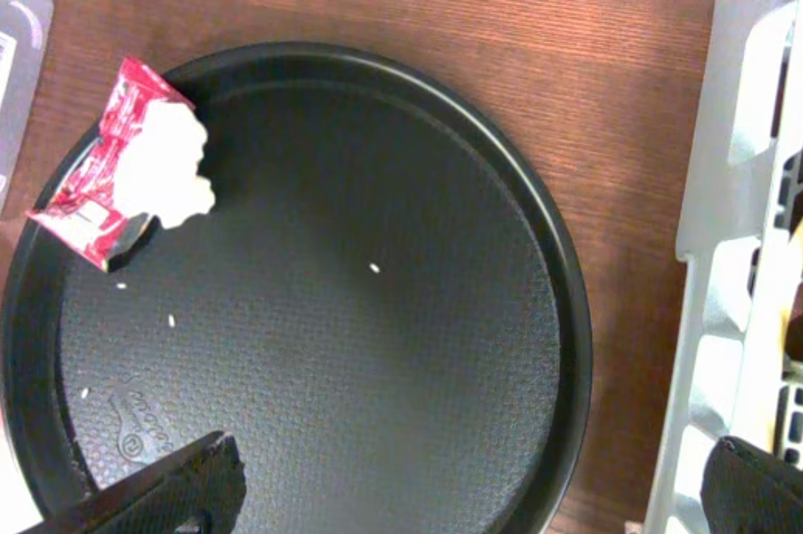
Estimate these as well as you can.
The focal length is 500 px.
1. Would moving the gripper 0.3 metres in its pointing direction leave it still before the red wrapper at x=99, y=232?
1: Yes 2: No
2
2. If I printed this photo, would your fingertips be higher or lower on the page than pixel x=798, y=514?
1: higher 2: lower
1
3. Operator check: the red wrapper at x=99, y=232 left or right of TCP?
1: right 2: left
2
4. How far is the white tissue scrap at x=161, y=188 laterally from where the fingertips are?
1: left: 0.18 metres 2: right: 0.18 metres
1
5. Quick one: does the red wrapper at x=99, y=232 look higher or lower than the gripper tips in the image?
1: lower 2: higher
2
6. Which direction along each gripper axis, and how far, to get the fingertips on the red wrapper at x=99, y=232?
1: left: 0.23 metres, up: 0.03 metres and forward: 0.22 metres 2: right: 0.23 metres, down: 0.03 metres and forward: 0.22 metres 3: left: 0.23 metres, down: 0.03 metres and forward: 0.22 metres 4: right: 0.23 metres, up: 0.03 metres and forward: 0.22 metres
3
